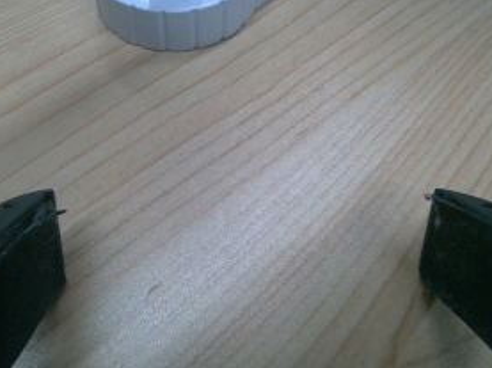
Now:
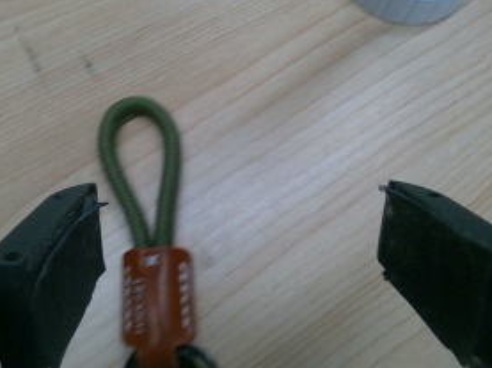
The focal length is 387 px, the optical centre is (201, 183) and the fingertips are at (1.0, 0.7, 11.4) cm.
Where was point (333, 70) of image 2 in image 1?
[64, 117]
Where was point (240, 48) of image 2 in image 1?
out of view
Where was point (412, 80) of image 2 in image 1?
[175, 122]
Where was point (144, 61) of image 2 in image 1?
out of view
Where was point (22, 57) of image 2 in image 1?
out of view
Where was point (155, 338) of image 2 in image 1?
out of view
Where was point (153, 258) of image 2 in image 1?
out of view
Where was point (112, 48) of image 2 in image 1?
out of view
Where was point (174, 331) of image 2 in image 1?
out of view
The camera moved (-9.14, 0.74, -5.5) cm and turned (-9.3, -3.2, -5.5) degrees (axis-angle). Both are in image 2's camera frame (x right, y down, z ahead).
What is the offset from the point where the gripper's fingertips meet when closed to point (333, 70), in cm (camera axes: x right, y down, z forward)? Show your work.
In image 1: (64, 117)
Lens distortion: small
With the camera's turn undone = (64, 117) rotated by (9.3, 3.2, 5.5) degrees = (93, 39)
Parallax in x = 93 - 333 = -240 px
Pixels from centre = 93 - 201 = -108 px
Depth = (focal length * move right - pixels from centre * move ahead) / parallax = (387 * (-9.14) - (-108) * (-5.5)) / (-240) = (-3537.18 - 594) / (-240) = -4131.18 / (-240) = 17.2 cm
Right of the camera = (x - centre x) * depth / focal length = (333 - 201) * 17.2 / 387 = 5.9 cm
Down from the camera = (y - centre y) * depth / focal length = (70 - 183) * 17.2 / 387 = -5.0 cm
From the fingertips = (right, down, depth) - fingertips = (5.9, -5.0, 17.2) - (1.0, 0.7, 11.4) = (4.9, -5.7, 5.8) cm
If I closed now, would that point be between the fingertips? no
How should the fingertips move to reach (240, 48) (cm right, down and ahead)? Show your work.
In image 1: out of view, so can't triangulate
Depth by eye: about 17.5 cm
Right of the camera = (x - centre x) * depth / focal length = (240 - 201) * 17.5 / 387 = 1.8 cm
Down from the camera = (y - centre y) * depth / focal length = (48 - 183) * 17.5 / 387 = -6.1 cm
From the fingertips = (right, down, depth) - fingertips = (1.8, -6.1, 17.5) - (1.0, 0.7, 11.4) = (0.8, -6.8, 6.1) cm
If I closed now, would that point be between the fingertips? no
